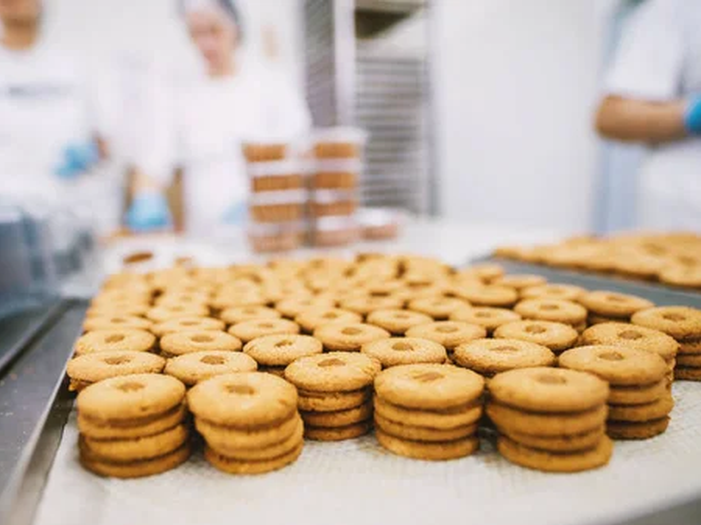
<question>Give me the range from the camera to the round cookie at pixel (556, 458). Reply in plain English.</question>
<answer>Roughly 32 cm from the viewpoint.</answer>
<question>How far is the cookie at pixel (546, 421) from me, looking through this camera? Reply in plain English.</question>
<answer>Estimated at 32 cm.</answer>
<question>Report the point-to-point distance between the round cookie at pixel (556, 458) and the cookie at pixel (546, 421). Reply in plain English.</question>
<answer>Somewhere around 2 cm.</answer>
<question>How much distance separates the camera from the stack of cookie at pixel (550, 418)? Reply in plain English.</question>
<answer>About 32 cm from the camera.</answer>
